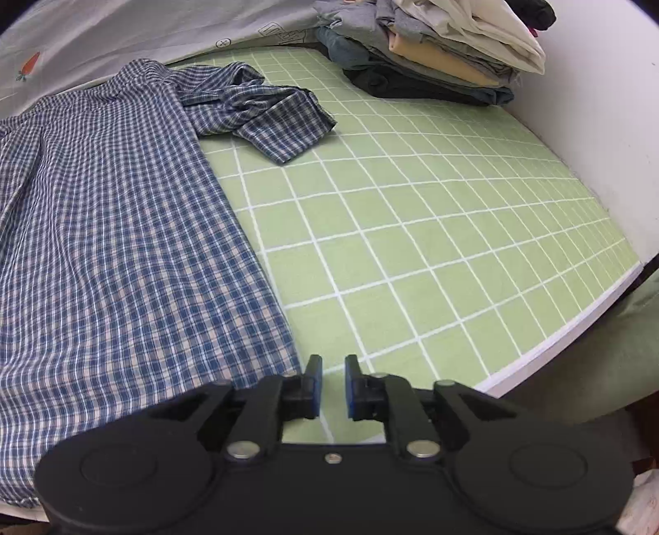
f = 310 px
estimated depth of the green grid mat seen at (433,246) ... 24 centimetres
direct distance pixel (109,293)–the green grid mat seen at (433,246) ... 25 centimetres
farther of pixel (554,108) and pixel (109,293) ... pixel (554,108)
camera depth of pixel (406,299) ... 21 centimetres
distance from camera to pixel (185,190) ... 23 centimetres
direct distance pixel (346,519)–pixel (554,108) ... 69 centimetres
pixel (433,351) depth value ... 19 centimetres
